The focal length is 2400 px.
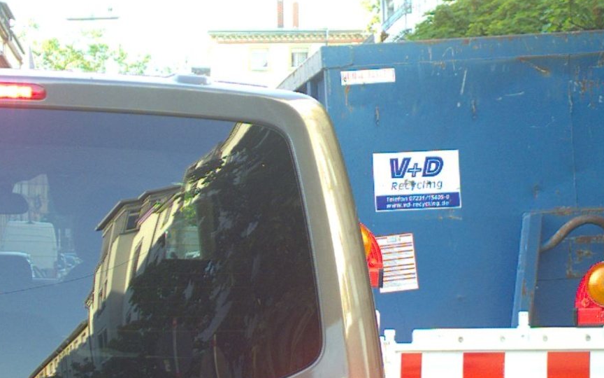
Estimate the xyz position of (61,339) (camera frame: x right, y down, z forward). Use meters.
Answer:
(-0.49, 0.30, 4.85)

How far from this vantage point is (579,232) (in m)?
12.4

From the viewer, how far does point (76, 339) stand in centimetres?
481

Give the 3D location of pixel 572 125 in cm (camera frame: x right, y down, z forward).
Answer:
(139, -32, 1238)

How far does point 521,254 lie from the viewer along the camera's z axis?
12.4 m

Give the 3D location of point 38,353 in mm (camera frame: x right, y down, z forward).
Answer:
(-528, 327, 4785)

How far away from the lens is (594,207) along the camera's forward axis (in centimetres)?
1240

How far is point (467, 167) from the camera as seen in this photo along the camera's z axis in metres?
12.3

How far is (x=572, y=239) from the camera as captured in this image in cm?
1233

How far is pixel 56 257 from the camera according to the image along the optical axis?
478cm

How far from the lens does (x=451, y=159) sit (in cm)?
1238

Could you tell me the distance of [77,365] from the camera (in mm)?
4825
